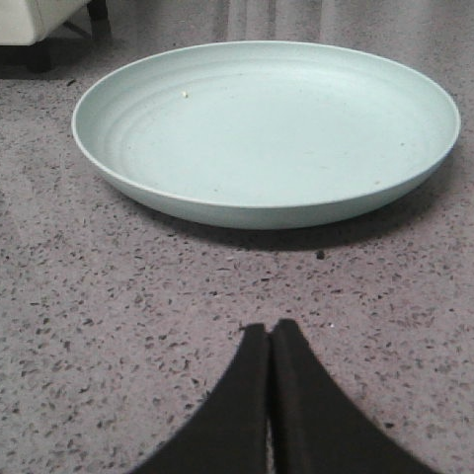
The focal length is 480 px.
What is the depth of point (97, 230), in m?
0.21
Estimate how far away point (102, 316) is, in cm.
17.4
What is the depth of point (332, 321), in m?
0.17
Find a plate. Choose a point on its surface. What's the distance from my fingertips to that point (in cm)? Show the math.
Where the fingertips would meet: pixel (278, 357), depth ~ 11.7 cm
Plate: pixel (242, 133), depth ~ 28.0 cm
Forward = object depth - fingertip depth = 28.0 - 11.7 = 16.3 cm
Right of the fingertips ~ -2.0 cm
Down from the fingertips ~ -8.5 cm
Total distance = sqrt(forward**2 + right**2 + down**2) = sqrt(16.3**2 + (-2.0)**2 + (-8.5)**2) = 18.5 cm
